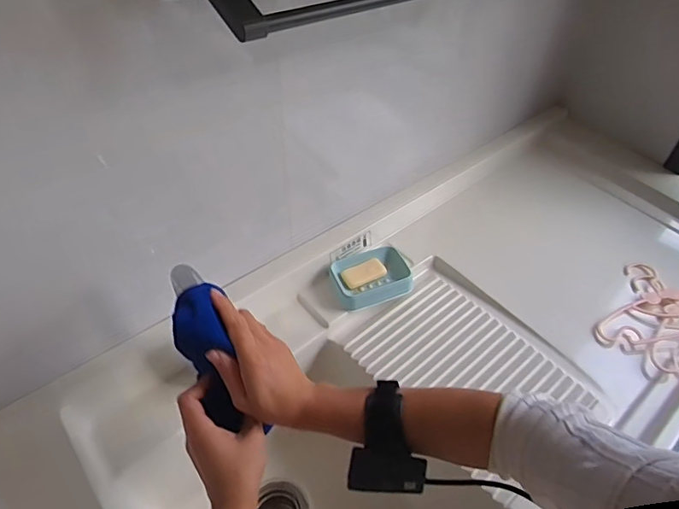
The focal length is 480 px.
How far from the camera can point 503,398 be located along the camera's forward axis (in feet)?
1.37

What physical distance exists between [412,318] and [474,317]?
0.10 meters

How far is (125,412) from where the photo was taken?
65.5 centimetres

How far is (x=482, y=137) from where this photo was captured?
3.884ft

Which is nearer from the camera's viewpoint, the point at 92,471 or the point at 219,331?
the point at 219,331

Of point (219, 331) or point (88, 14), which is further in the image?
point (88, 14)

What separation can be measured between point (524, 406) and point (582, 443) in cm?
6.7

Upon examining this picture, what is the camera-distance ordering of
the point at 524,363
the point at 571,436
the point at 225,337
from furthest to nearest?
1. the point at 524,363
2. the point at 225,337
3. the point at 571,436

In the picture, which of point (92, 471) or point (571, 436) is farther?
point (92, 471)

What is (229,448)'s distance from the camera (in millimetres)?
447

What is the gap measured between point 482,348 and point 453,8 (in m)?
0.77

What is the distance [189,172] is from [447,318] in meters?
0.46

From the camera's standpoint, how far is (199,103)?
2.285 ft

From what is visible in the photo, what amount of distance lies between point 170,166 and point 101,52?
0.519ft

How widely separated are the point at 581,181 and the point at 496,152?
0.22 m

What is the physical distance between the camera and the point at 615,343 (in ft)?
2.40

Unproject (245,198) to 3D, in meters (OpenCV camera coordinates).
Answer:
(-0.145, -0.087, 0.762)

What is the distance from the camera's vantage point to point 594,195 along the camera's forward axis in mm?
978

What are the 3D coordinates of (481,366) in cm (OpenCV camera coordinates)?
(22.6, 17.9, 75.2)

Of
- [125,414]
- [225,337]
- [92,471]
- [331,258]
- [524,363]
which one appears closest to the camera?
[225,337]

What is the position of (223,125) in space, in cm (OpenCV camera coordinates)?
(-16.9, -19.0, 72.1)

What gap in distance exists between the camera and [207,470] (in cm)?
44.8

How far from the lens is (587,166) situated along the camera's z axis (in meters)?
0.97
